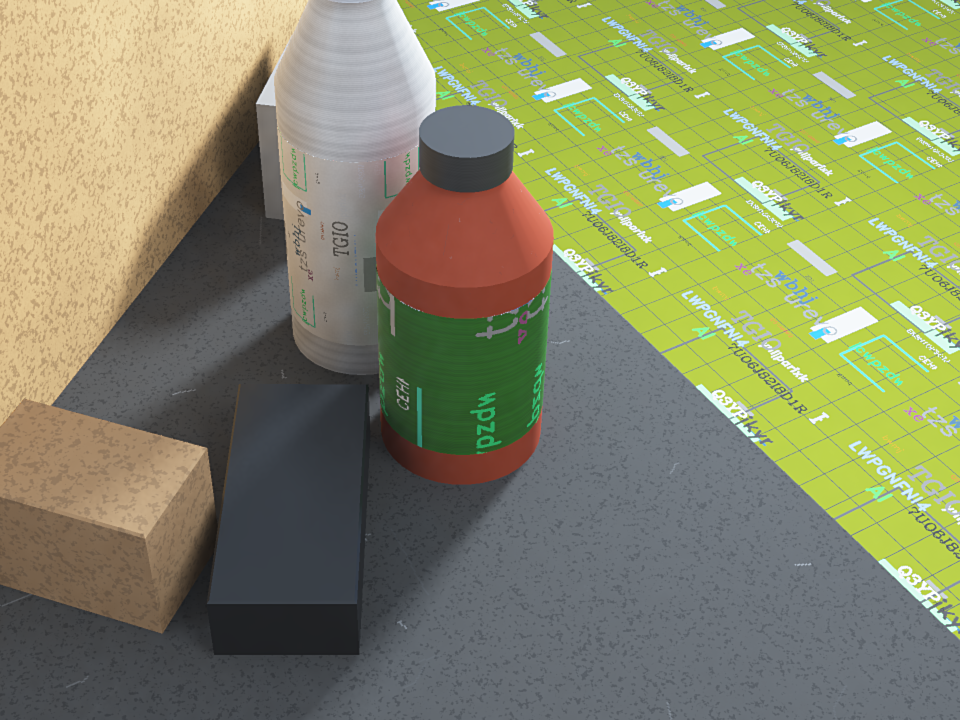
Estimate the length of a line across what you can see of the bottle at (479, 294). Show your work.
True size ≈ 5.7 cm
Edge pixels: (377, 294), (549, 294)
Size in the image = 549 - 377 = 172 px
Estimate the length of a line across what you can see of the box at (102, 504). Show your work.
True size ≈ 6.1 cm
Edge pixels: (75, 606), (124, 426)
Size in the image = sqrt((124 - 75)^2 + (606 - 426)^2) = 187 px
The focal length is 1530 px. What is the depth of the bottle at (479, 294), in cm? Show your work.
Distance from the camera = focal length * true size / size in the image = 1530 * 5.7 / 172 = 50.7 cm
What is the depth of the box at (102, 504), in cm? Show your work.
Distance from the camera = focal length * true size / size in the image = 1530 * 6.1 / 187 = 49.9 cm
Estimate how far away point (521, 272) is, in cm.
48.9
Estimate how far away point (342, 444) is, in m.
0.52
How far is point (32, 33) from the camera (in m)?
0.50
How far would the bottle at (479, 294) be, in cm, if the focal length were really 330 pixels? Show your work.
Distance from the camera = focal length * true size / size in the image = 330 * 5.7 / 172 = 10.9 cm
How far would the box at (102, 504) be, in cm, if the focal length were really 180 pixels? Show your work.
Distance from the camera = focal length * true size / size in the image = 180 * 6.1 / 187 = 5.9 cm
